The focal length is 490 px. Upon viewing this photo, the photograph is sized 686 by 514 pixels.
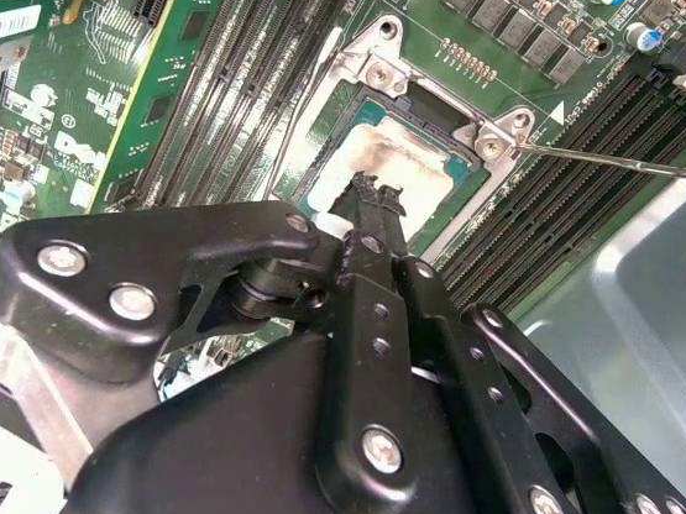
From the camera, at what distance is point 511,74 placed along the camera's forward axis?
0.16 m

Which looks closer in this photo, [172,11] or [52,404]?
[52,404]

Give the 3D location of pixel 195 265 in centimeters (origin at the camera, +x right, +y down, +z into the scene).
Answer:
(-2.6, 0.1, 8.6)

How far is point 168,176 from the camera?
0.603ft

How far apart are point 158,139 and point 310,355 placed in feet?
0.40

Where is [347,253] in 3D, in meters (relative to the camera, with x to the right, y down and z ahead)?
(0.001, -0.001, 0.115)

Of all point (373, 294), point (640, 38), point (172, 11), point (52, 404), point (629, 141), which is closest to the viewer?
point (52, 404)

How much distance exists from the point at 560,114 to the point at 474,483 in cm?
13.8

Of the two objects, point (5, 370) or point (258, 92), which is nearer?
point (5, 370)

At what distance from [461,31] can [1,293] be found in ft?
0.48

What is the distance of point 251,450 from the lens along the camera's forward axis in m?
0.06

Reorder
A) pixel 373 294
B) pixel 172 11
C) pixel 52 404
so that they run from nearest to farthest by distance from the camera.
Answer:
pixel 52 404 < pixel 373 294 < pixel 172 11

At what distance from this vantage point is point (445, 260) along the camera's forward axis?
0.20 metres

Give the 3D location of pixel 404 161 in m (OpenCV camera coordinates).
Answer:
(0.022, -0.034, 0.173)

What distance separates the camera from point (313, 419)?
70 millimetres

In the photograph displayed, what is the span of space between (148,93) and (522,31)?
0.12 metres

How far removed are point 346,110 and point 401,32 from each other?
0.03 m

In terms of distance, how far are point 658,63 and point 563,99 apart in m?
0.03

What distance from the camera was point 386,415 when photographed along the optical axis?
69 millimetres

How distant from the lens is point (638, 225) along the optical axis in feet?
0.62

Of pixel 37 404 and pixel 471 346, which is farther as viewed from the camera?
pixel 471 346

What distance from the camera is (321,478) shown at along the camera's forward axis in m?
0.06

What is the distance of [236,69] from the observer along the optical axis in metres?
0.16
